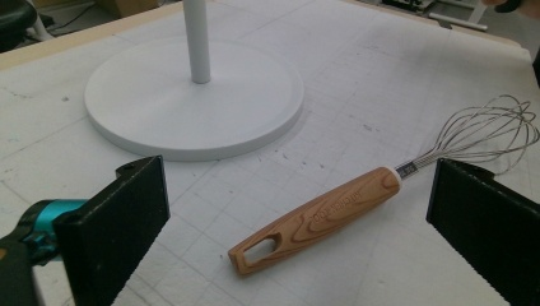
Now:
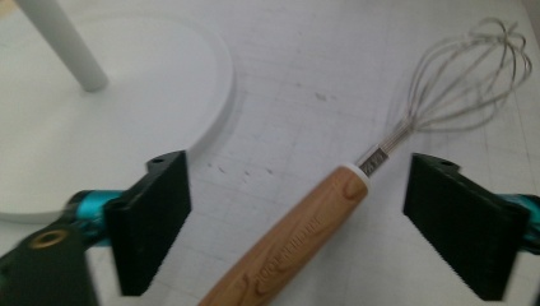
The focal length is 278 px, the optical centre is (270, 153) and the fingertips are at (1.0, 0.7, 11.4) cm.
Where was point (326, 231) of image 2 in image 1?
[365, 204]
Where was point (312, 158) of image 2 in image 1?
[356, 165]
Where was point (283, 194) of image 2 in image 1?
[330, 182]
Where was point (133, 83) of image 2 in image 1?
[228, 85]
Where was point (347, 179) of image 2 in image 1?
[385, 174]
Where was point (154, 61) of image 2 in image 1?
[246, 75]
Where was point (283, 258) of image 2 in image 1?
[331, 211]
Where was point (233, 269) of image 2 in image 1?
[292, 212]
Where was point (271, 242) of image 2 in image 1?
[324, 200]
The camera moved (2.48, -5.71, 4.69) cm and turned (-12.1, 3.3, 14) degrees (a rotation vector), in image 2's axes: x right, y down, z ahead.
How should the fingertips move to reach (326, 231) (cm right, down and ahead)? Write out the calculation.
Same point in image 1: (365, 204)
Lens distortion: small
Without the rotation = (365, 204) rotated by (12.1, -3.3, -14) degrees = (349, 123)
Parallax in y = 123 - 231 = -108 px
Pixels from centre = 123 - 153 = -30 px
Depth = (focal length * move down - pixels from centre * move ahead) / parallax = (278 * (-5.71) - (-30) * 4.69) / (-108) = (-1587.38 - (-140.7)) / (-108) = -1446.68 / (-108) = 13.4 cm
Right of the camera = (x - centre x) * depth / focal length = (326 - 270) * 13.4 / 278 = 2.7 cm
Down from the camera = (y - centre y) * depth / focal length = (231 - 153) * 13.4 / 278 = 3.8 cm
Offset = (right, down, depth) - fingertips = (2.7, 3.8, 13.4) - (1.0, 0.7, 11.4) = (1.7, 3.1, 2.0) cm
Between the fingers? no
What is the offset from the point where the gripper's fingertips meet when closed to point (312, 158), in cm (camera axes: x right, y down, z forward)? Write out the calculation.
Same point in image 1: (356, 165)
Lens distortion: small
Without the rotation = (356, 165) rotated by (12.1, -3.3, -14) degrees = (334, 87)
Parallax in y = 87 - 158 = -71 px
Pixels from centre = 87 - 153 = -66 px
Depth = (focal length * move down - pixels from centre * move ahead) / parallax = (278 * (-5.71) - (-66) * 4.69) / (-71) = (-1587.38 - (-309.54)) / (-71) = -1277.84 / (-71) = 18.0 cm
Right of the camera = (x - centre x) * depth / focal length = (312 - 270) * 18.0 / 278 = 2.7 cm
Down from the camera = (y - centre y) * depth / focal length = (158 - 153) * 18.0 / 278 = 0.3 cm
Offset = (right, down, depth) - fingertips = (2.7, 0.3, 18.0) - (1.0, 0.7, 11.4) = (1.7, -0.4, 6.6) cm
Between the fingers? no
